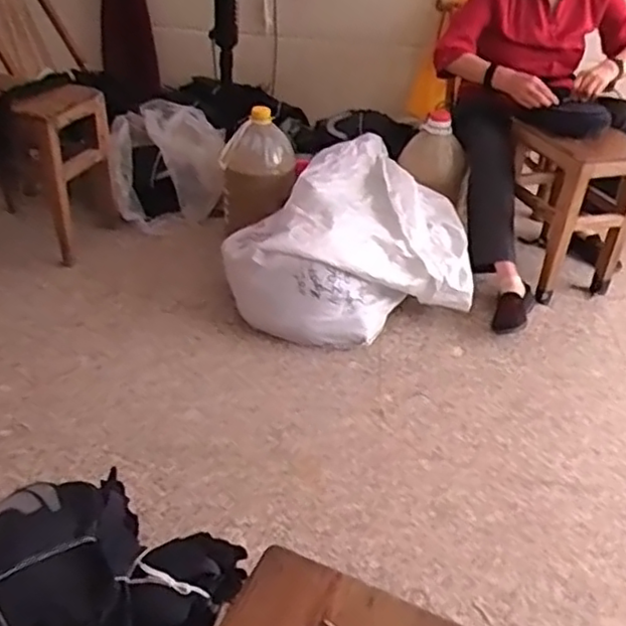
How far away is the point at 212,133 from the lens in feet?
5.914

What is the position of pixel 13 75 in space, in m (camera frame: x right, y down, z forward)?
(-0.733, -0.580, 1.637)

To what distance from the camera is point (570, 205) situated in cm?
159.0

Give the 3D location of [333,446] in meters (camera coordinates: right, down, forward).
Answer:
(0.040, 0.259, 1.298)

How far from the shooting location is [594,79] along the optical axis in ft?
5.378

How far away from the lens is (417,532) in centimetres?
113.6

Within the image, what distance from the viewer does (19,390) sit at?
1367mm

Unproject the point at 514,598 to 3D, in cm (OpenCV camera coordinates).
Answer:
(32.1, 45.4, 106.4)

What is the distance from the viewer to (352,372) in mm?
1465

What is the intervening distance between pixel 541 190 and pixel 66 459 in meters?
1.480

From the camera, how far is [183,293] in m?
1.500

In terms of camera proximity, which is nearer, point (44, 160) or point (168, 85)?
point (44, 160)

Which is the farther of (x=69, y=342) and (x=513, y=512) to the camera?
(x=69, y=342)

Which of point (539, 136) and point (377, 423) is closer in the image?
point (377, 423)

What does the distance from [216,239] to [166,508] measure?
3.004 feet

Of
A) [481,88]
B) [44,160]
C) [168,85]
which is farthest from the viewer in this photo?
[168,85]

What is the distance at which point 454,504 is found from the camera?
1192mm

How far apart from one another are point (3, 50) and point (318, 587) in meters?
1.484

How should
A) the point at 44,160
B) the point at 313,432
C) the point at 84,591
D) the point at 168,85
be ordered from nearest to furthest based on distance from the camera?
the point at 84,591 → the point at 313,432 → the point at 44,160 → the point at 168,85

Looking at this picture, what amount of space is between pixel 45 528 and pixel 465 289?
105.0 centimetres

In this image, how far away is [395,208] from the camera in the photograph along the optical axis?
1602 millimetres

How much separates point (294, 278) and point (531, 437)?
58.8 centimetres

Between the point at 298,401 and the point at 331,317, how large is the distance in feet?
0.696
